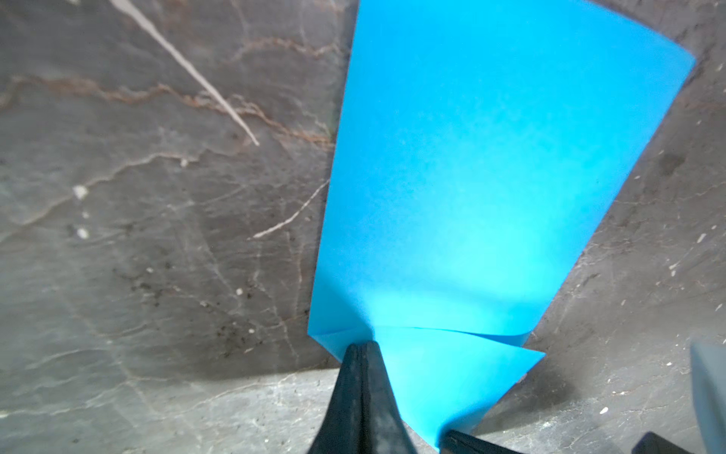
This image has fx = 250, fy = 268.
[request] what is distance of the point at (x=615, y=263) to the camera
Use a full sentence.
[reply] The camera sees the point at (x=615, y=263) at a depth of 11.8 centimetres.
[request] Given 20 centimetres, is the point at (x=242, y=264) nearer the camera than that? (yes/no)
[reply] yes
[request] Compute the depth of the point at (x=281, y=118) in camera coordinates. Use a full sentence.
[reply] Relative to the camera, the point at (x=281, y=118) sits at a depth of 6.1 centimetres.
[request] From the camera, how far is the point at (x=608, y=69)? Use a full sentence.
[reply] Measured from the camera, the point at (x=608, y=69) is 7.6 centimetres away.
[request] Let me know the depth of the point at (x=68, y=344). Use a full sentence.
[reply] The camera sees the point at (x=68, y=344) at a depth of 6.8 centimetres.
